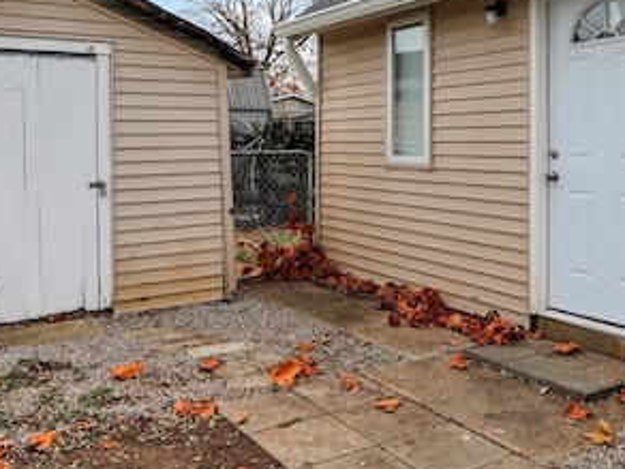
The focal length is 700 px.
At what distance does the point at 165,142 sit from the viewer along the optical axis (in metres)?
5.59

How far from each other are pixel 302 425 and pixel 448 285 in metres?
2.28

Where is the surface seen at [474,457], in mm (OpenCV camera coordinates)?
(647, 873, 2822)

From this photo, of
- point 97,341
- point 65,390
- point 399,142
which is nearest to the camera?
point 65,390

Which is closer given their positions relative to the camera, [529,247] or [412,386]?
[412,386]

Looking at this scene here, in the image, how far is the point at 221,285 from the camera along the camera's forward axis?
5.97 m

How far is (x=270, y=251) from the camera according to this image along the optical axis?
22.9 ft

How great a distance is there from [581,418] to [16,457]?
2337 millimetres

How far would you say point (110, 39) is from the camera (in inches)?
210

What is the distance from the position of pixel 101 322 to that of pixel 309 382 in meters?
2.12

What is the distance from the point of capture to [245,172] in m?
10.1

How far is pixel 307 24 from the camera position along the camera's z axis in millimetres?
6237

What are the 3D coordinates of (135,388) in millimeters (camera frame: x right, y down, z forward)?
(-861, 760, 3876)

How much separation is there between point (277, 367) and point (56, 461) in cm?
119

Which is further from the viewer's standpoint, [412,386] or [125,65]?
[125,65]

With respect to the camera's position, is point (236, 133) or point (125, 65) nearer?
point (125, 65)

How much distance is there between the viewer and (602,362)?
12.4ft

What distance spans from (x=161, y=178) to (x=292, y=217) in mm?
2696

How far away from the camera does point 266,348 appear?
4528mm

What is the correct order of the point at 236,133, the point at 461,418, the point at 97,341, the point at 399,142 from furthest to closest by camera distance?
the point at 236,133 > the point at 399,142 > the point at 97,341 > the point at 461,418

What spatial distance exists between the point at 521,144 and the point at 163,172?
2.75m

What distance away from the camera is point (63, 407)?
12.0 feet

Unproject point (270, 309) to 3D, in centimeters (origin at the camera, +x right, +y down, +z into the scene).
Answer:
(-29, 55, 559)
